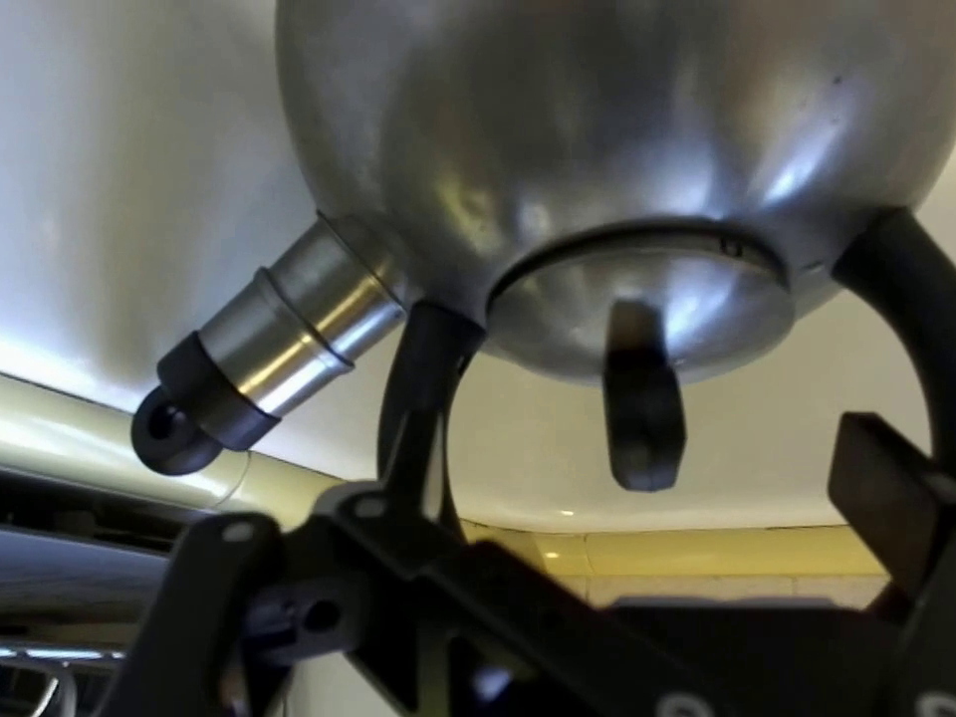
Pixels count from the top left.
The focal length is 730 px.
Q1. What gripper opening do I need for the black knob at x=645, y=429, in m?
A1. ~0.017 meters

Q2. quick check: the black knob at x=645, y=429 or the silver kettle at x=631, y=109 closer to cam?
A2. the silver kettle

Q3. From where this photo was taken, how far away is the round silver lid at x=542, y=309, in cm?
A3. ~16.2 centimeters

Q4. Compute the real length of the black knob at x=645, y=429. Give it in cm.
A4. ~4.3 centimeters

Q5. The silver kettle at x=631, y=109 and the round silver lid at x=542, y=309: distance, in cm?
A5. ~4.7 centimeters

